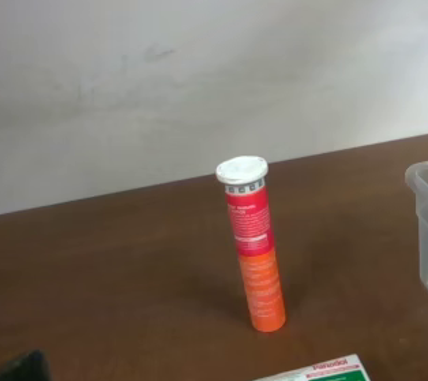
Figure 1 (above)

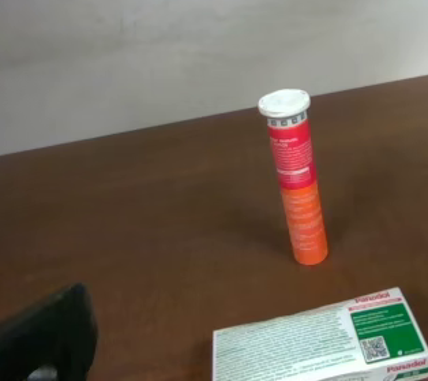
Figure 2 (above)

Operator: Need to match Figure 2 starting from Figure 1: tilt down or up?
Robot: down
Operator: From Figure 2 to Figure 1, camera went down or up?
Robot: up
